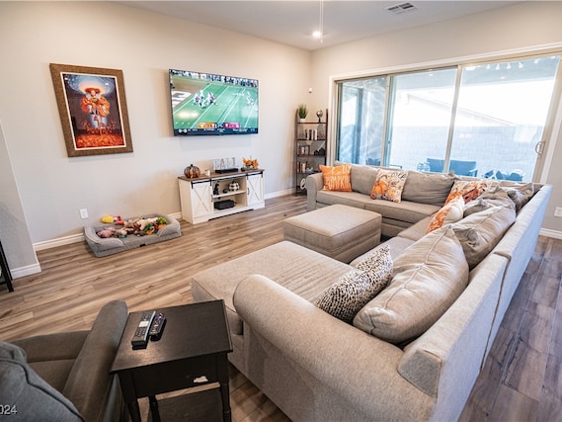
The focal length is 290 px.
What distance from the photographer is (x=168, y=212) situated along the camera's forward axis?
4.23m

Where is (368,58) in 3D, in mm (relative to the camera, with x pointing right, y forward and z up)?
(1473, 4835, 2557)

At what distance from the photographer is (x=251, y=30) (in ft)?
14.2

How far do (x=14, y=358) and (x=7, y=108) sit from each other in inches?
132

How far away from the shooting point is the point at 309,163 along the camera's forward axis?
602 centimetres

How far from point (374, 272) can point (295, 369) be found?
1.73 feet

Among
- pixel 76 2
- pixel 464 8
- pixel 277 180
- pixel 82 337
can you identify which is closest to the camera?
pixel 82 337

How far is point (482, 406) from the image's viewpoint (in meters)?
1.48

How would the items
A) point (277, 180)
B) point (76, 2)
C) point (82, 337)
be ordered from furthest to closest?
1. point (277, 180)
2. point (76, 2)
3. point (82, 337)

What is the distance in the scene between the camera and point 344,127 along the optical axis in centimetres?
568

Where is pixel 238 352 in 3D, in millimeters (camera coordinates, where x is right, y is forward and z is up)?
(-230, 1545, -762)

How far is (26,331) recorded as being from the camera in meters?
2.00

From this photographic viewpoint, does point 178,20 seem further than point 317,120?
No

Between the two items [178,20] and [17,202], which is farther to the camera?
[178,20]

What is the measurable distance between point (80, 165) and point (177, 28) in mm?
2186

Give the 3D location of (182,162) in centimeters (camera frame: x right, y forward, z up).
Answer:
(-147, 423, 72)

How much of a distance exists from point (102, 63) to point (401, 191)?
3850mm

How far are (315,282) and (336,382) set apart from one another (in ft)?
2.79

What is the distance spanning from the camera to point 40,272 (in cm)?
278

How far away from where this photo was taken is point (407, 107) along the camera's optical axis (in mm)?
4698

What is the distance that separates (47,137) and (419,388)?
3.94m

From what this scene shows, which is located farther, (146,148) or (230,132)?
(230,132)

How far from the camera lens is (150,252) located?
10.5 feet
